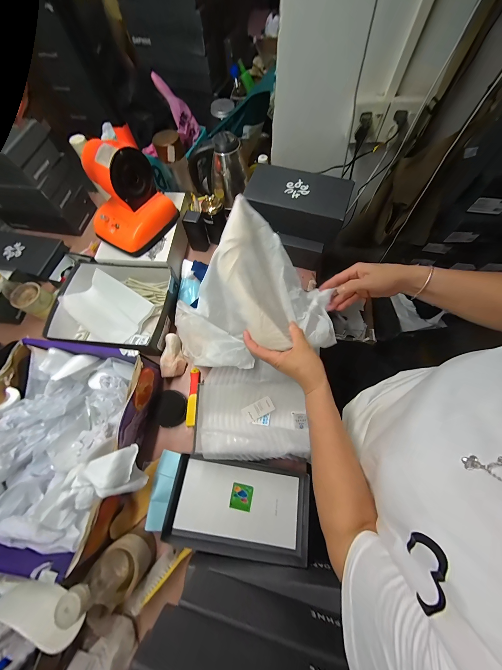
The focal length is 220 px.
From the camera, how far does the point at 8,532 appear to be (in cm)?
41.5

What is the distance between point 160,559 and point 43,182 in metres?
1.080

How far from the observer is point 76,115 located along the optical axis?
117.9cm

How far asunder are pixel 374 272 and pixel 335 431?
0.896ft

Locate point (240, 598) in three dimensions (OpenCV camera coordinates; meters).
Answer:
(-0.018, 0.434, 0.361)

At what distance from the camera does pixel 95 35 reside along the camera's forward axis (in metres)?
0.977

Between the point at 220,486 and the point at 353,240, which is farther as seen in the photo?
the point at 353,240

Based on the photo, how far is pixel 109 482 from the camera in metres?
0.420

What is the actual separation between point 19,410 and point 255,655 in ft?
2.020

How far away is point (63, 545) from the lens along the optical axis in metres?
0.416

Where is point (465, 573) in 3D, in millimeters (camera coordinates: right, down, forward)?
(141, 157, 144)

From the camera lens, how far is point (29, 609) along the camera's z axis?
371mm

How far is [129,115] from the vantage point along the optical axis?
2.249 ft

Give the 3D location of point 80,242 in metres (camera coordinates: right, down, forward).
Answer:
(-0.636, -0.344, 0.819)

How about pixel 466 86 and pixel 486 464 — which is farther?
pixel 466 86

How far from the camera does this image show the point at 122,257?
65.4 cm

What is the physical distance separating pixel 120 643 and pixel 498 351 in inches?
32.38

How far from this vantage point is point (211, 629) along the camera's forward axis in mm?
303

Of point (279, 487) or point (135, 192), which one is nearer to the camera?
point (279, 487)

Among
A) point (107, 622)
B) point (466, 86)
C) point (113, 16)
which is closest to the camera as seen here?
point (107, 622)

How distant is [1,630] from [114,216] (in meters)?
0.851

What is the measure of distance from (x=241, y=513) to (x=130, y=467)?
0.873ft

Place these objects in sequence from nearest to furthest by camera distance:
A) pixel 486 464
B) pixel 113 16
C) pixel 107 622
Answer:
pixel 486 464 < pixel 107 622 < pixel 113 16
